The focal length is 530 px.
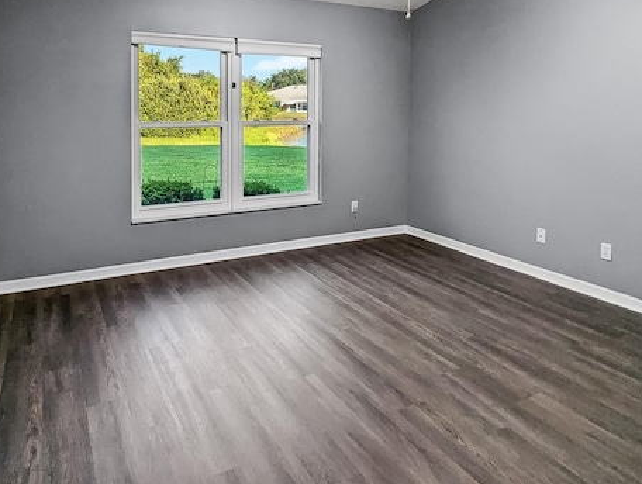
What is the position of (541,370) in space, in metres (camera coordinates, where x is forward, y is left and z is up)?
(2.90, -1.16, -0.69)

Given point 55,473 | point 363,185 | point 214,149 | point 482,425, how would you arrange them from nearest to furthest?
point 55,473, point 482,425, point 214,149, point 363,185

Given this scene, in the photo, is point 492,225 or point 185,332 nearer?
point 185,332

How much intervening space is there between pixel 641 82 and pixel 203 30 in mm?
3342

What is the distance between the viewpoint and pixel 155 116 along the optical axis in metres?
4.47

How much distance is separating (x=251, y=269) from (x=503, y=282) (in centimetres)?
211

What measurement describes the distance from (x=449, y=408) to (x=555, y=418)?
0.45m

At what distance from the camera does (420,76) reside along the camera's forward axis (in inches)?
227

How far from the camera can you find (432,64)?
5.57 metres

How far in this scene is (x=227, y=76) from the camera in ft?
15.6

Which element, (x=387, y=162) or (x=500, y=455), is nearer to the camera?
(x=500, y=455)

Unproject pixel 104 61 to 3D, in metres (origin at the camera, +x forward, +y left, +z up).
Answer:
(4.10, 1.73, 1.45)

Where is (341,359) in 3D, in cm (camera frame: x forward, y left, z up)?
(293, -11, -65)

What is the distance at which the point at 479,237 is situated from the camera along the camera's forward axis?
5.23 metres

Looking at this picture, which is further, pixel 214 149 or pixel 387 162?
pixel 387 162

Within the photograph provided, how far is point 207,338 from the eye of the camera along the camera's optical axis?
315 centimetres

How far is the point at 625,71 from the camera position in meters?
3.90

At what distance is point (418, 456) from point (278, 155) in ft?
12.2

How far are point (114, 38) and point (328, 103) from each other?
2.14 metres

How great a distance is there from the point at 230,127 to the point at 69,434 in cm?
329

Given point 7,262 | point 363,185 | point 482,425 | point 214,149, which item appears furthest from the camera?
point 363,185

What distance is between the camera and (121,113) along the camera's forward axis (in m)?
4.22

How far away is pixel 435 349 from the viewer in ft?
10.2
